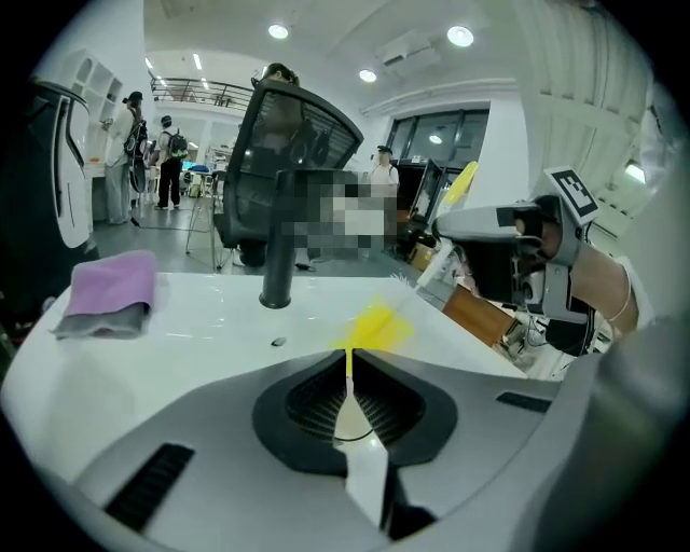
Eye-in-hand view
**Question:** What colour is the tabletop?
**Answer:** White

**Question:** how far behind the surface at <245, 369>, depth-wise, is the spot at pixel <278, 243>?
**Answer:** 5.2 centimeters.

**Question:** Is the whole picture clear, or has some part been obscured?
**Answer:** Part of it is pixelated

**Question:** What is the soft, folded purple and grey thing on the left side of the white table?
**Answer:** It is a folded cloth.

